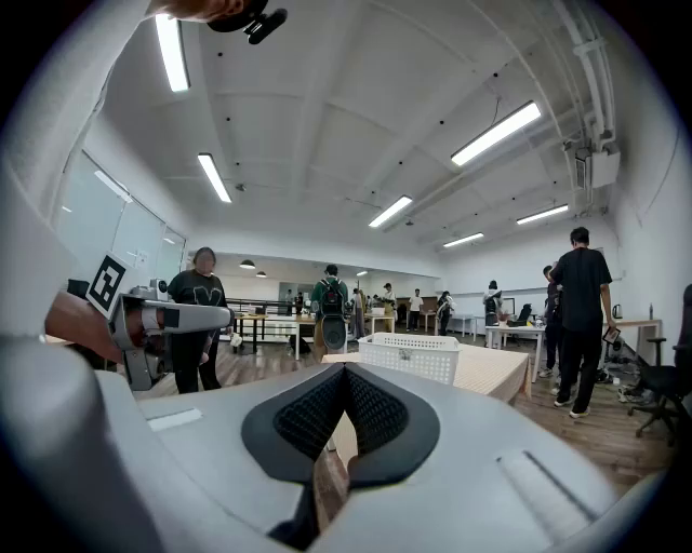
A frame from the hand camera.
Of the basket at 411,355 and the spot at pixel 369,200, the one in front from the camera's view is the basket at 411,355.
Out of the spot at pixel 362,183 and the spot at pixel 303,220, the one further from the camera is the spot at pixel 303,220.
The spot at pixel 294,151 appears at a camera distance of 238 centimetres.
